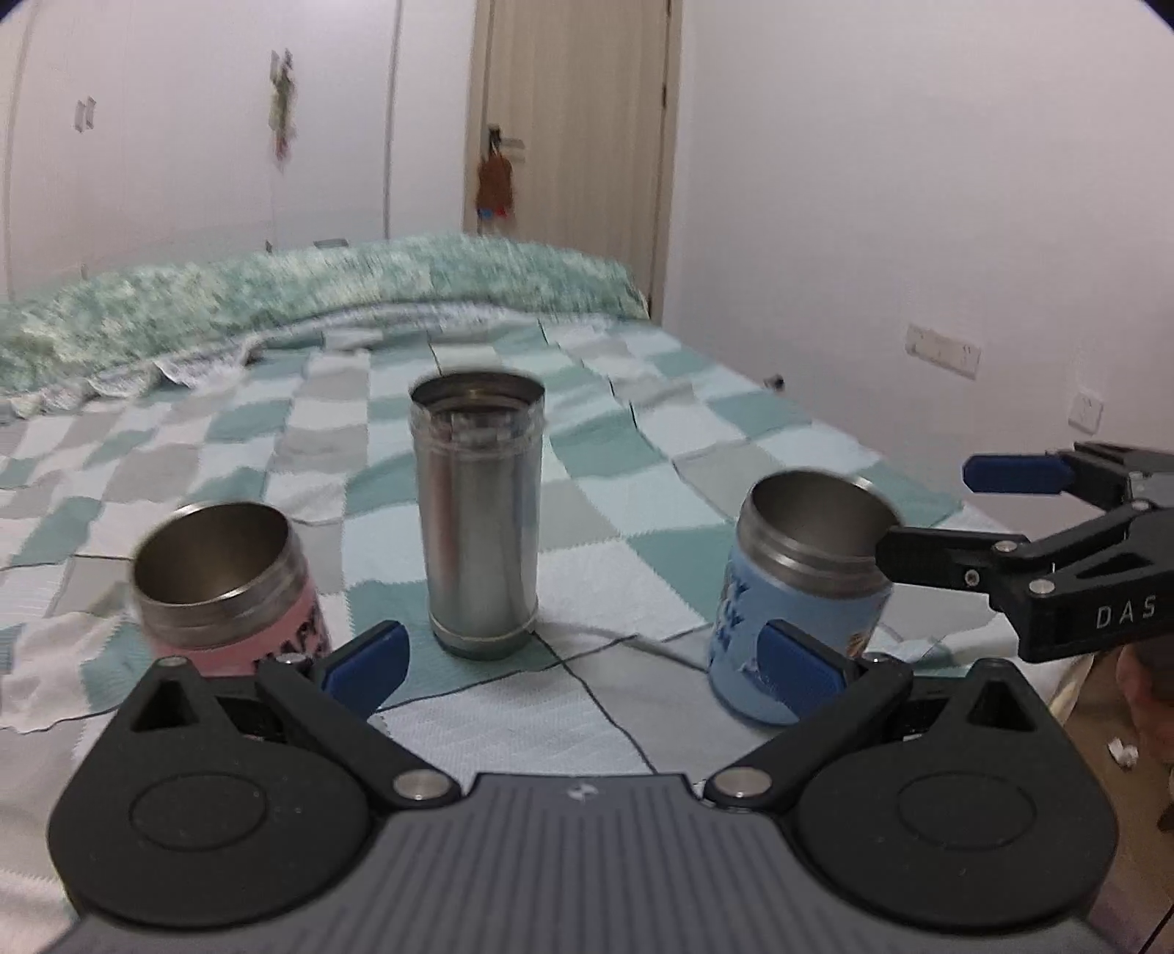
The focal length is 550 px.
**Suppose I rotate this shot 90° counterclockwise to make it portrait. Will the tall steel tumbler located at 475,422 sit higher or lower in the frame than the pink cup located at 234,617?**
higher

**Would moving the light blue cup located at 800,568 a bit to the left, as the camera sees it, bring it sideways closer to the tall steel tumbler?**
yes

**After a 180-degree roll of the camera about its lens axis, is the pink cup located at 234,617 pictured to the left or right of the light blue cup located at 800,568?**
right

